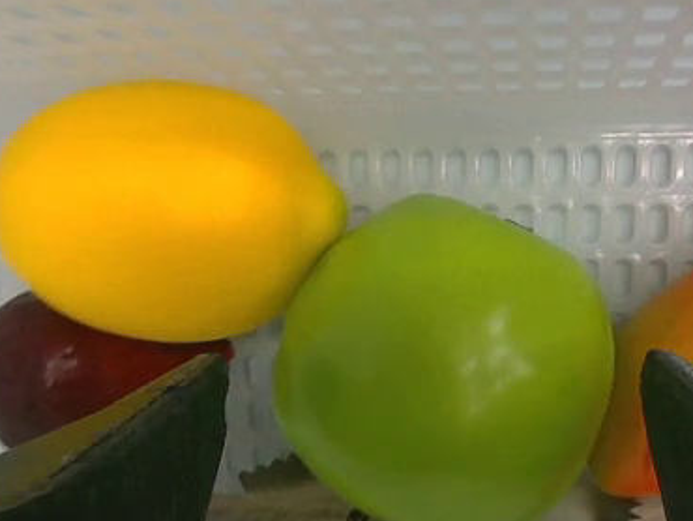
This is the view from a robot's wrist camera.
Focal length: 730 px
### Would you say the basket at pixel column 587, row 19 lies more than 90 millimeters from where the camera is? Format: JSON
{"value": true}

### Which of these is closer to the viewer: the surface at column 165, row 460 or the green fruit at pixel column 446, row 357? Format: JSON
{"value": "surface at column 165, row 460"}

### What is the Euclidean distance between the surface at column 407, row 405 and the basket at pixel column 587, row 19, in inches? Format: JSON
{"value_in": 3.4}

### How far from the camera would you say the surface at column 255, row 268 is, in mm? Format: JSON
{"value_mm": 171}

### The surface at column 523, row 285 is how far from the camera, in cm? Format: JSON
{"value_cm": 15.1}

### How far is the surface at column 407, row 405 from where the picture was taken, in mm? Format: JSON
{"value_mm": 149}

